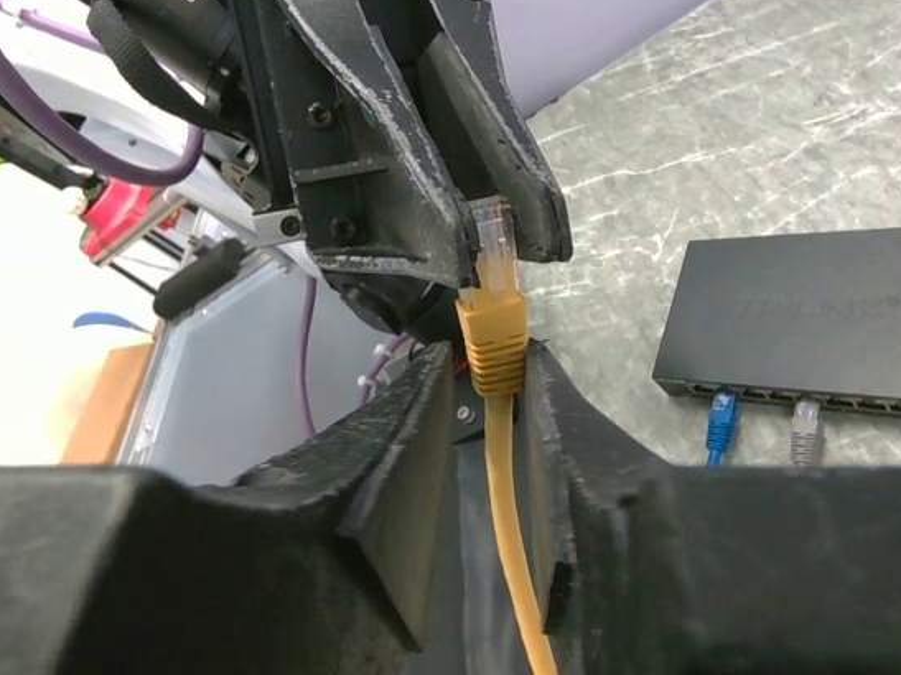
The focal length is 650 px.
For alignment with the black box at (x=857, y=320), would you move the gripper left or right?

It's right for the black box.

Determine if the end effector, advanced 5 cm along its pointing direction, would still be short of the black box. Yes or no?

Yes

